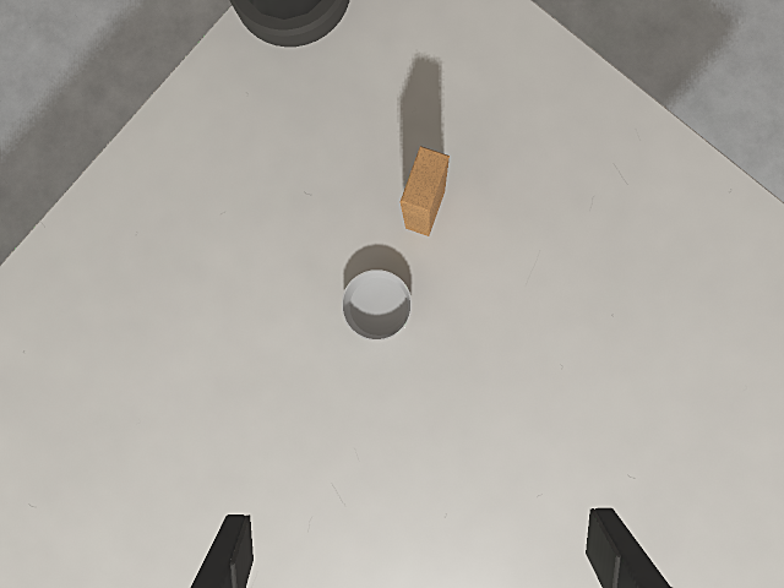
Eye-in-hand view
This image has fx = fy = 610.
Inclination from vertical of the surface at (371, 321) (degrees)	90
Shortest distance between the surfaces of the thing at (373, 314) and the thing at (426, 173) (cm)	4
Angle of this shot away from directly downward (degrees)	5
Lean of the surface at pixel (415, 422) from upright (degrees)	90
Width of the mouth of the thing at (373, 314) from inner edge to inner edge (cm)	5
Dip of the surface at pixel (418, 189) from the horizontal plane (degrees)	0
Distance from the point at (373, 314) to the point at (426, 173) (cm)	12
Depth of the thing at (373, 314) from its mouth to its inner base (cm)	2
